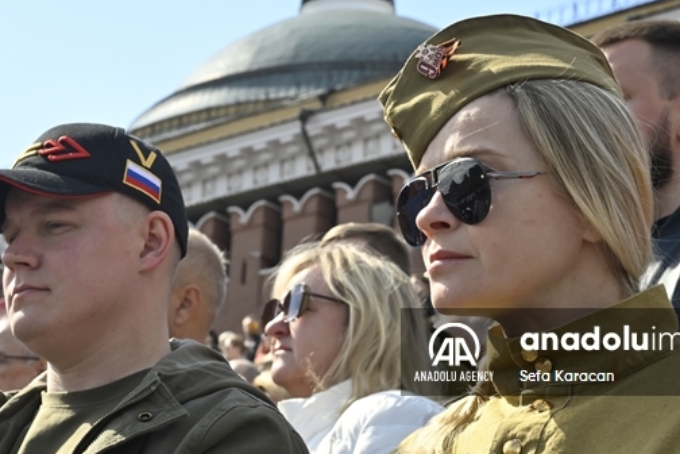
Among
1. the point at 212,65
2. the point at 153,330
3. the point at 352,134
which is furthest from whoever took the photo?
the point at 212,65

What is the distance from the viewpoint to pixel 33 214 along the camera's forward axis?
3.28 meters

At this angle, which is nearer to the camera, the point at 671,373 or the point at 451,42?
the point at 671,373

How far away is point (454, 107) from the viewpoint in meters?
2.60

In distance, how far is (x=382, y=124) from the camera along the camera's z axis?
29501 millimetres

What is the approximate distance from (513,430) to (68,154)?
1.34 m

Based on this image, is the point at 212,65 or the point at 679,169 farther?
the point at 212,65

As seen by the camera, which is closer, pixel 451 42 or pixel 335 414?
pixel 451 42

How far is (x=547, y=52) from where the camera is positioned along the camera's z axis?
104 inches

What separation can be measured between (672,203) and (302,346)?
1120mm

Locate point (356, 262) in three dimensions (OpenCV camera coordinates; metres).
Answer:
(0.05, 0.10, 4.35)

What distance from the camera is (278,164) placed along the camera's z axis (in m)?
31.7

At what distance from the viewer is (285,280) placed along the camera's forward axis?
14.7ft

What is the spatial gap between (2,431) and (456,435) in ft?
3.64

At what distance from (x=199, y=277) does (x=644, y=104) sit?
191 cm

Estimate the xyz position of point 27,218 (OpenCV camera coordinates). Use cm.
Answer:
(-68, -2, 328)

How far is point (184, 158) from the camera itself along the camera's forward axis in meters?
32.9

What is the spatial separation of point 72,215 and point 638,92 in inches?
59.6

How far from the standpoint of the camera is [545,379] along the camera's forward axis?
2.40 meters

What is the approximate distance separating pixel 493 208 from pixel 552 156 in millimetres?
129

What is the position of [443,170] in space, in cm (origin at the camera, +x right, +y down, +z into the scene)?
(17, -9, 252)

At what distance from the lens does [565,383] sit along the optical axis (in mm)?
2369

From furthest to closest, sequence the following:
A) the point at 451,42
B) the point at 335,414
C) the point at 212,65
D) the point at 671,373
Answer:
1. the point at 212,65
2. the point at 335,414
3. the point at 451,42
4. the point at 671,373
